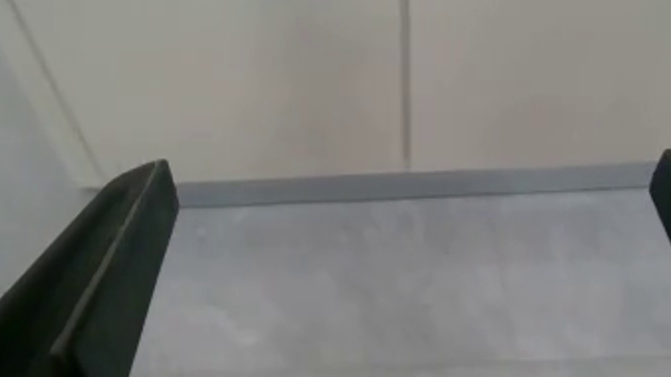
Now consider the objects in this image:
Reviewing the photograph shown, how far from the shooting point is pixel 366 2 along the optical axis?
644 millimetres

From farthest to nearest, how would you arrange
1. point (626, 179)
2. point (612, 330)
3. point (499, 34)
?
point (626, 179) → point (612, 330) → point (499, 34)

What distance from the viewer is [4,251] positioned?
70.5 cm

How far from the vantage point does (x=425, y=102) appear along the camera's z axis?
0.74 m

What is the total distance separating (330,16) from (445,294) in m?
0.38

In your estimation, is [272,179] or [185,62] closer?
[185,62]

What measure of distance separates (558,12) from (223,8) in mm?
338

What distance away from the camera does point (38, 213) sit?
2.503 ft

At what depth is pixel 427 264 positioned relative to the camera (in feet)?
2.80

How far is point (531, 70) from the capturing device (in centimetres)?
70.0

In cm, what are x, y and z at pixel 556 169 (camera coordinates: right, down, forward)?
(31.0, -2.6, 89.2)

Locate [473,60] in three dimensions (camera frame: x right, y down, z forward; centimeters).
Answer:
(14.8, -13.8, 69.2)

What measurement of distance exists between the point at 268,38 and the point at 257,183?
0.29m

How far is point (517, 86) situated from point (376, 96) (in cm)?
15.8

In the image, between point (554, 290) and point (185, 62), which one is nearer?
point (185, 62)

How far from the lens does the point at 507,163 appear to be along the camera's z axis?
807mm

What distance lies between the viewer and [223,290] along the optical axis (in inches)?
33.47

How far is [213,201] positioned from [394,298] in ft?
1.01

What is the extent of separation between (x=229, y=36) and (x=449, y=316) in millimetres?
425

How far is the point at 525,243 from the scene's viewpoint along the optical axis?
2.846 feet

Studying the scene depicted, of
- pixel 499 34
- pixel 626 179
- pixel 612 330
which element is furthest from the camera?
pixel 626 179

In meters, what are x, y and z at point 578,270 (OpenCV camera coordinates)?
(0.319, 0.108, 0.828)
